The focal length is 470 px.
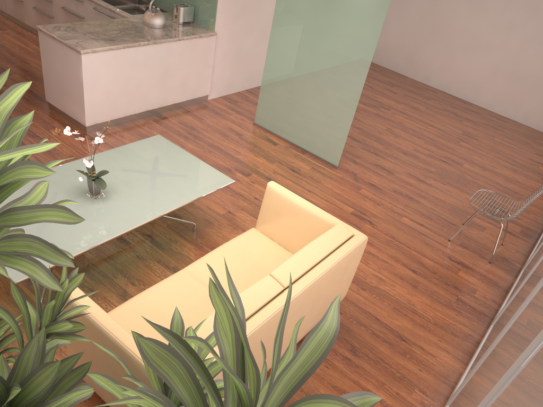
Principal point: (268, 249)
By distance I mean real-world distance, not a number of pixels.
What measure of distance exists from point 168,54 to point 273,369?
5.31 meters

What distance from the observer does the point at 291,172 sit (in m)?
5.32

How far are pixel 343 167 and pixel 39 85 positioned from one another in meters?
3.90

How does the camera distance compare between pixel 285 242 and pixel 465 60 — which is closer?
pixel 285 242

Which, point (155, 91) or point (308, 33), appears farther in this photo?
point (155, 91)

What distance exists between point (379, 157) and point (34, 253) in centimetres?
522

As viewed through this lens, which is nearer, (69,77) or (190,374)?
(190,374)

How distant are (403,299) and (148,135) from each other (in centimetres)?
333

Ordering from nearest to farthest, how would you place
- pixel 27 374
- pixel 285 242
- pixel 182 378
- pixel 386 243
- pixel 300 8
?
pixel 182 378, pixel 27 374, pixel 285 242, pixel 386 243, pixel 300 8

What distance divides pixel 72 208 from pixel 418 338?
2737 millimetres

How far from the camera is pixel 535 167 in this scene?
677cm

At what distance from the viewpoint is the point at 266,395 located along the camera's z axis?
34.0 inches

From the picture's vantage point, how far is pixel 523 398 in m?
1.21

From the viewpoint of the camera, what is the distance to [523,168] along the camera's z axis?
21.8ft

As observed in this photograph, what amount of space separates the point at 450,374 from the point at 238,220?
7.34 ft

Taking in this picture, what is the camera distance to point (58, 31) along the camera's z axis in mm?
4837

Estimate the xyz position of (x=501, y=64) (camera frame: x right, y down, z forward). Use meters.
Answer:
(3.99, -3.16, 8.01)

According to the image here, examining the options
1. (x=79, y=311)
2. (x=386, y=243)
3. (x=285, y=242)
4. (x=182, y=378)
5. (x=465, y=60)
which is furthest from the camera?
(x=465, y=60)

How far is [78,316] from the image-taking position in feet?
5.76

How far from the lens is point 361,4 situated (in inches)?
183

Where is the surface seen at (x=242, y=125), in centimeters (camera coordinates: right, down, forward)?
(-33, -158, 601)

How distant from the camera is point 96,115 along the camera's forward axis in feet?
16.7

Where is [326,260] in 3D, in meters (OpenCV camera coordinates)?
(0.36, 0.08, 2.91)
